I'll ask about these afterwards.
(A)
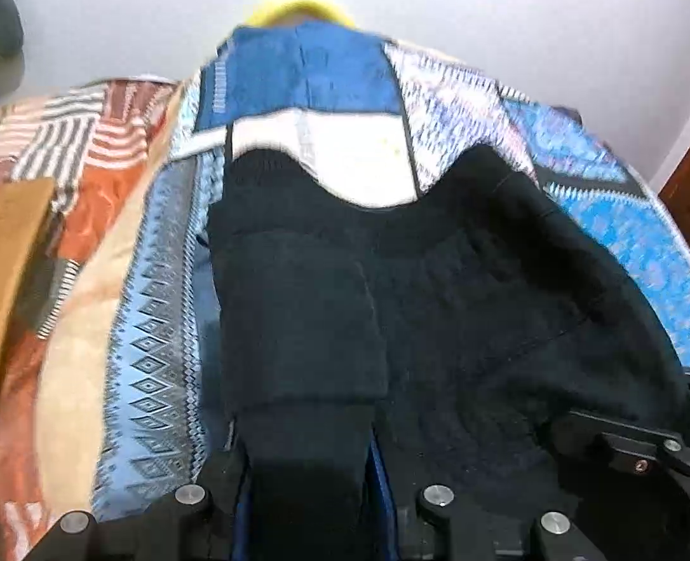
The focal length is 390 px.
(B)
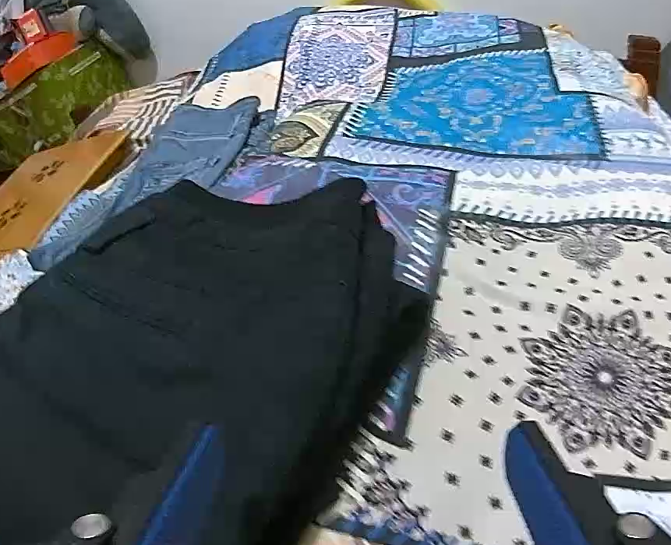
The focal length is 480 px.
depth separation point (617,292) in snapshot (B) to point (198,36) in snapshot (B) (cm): 130.0
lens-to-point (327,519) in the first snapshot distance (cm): 8.2
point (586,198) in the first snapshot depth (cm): 37.6
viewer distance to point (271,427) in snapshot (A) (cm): 8.9
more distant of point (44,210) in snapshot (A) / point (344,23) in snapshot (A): point (344,23) in snapshot (A)
